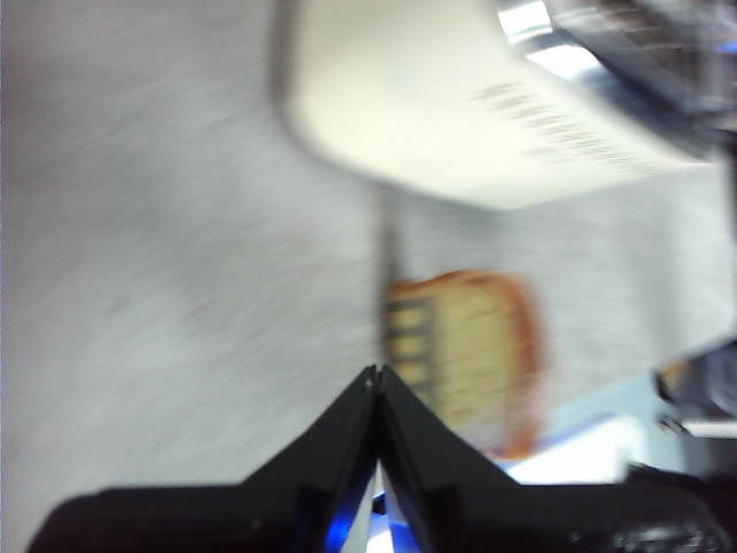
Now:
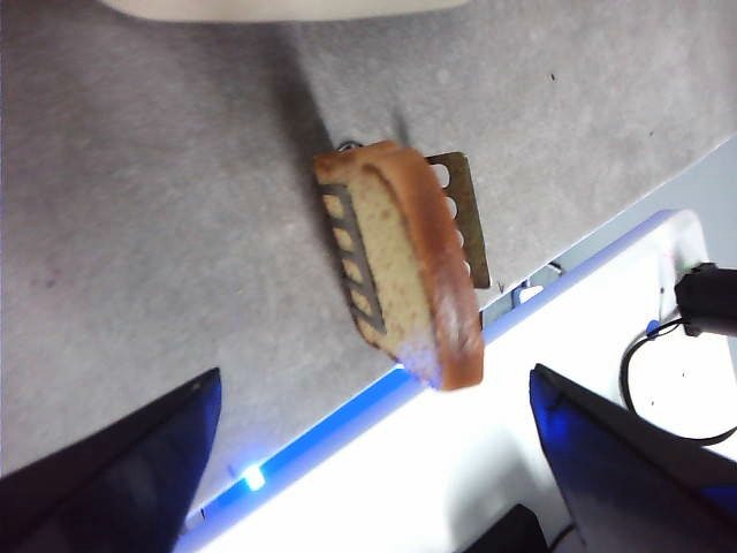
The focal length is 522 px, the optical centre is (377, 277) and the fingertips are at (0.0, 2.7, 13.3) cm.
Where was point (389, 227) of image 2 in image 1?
[484, 321]
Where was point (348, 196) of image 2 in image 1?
[433, 305]
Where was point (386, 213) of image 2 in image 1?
[484, 312]
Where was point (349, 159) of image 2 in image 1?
[445, 278]
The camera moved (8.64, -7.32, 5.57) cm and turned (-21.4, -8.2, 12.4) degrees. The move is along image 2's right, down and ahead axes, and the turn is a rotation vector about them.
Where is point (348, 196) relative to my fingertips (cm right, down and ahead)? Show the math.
In image 1: (433, 305)
Lens distortion: small
Corrected for the turn = (433, 305) rotated by (21.4, 8.2, -12.4) degrees = (499, 80)
Shift in x = 499 - 348 = 151 px
Pixels from centre = 499 - 377 = 122 px
Depth = (focal length × move right - pixels from centre × move ahead) / shift = (522 × 8.64 - 122 × 5.57) / 151 = (4510.08 - 679.54) / 151 = 3830.54 / 151 = 25.4 cm
Right of the camera = (x - centre x) × depth / focal length = (348 - 377) × 25.4 / 522 = -1.4 cm
Down from the camera = (y - centre y) × depth / focal length = (196 - 277) × 25.4 / 522 = -3.9 cm
From the fingertips = (right, down, depth) - fingertips = (-1.4, -3.9, 25.4) - (0.0, 2.7, 13.3) = (-1.4, -6.6, 12.1) cm
Would closing now pinch that exact spot? no
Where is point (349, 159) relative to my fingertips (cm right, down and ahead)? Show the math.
In image 1: (445, 278)
Lens distortion: small
Corrected for the turn = (445, 278) rotated by (21.4, 8.2, -12.4) degrees = (508, 46)
Shift in x = 508 - 349 = 159 px
Pixels from centre = 508 - 377 = 131 px
Depth = (focal length × move right - pixels from centre × move ahead) / shift = (522 × 8.64 - 131 × 5.57) / 159 = (4510.08 - 729.67) / 159 = 3780.41 / 159 = 23.8 cm
Right of the camera = (x - centre x) × depth / focal length = (349 - 377) × 23.8 / 522 = -1.3 cm
Down from the camera = (y - centre y) × depth / focal length = (159 - 277) × 23.8 / 522 = -5.4 cm
From the fingertips = (right, down, depth) - fingertips = (-1.3, -5.4, 23.8) - (0.0, 2.7, 13.3) = (-1.3, -8.1, 10.5) cm
Would closing now pinch that exact spot? no
